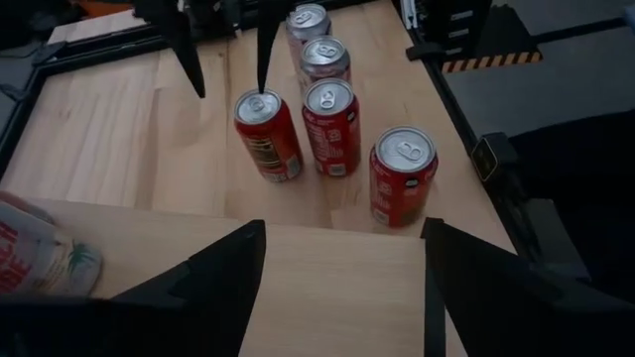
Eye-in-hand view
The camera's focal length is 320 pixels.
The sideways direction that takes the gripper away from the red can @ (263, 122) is right.
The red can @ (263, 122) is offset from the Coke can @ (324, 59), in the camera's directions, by 2.6 inches to the left, 3.2 inches down and 1.3 inches back.
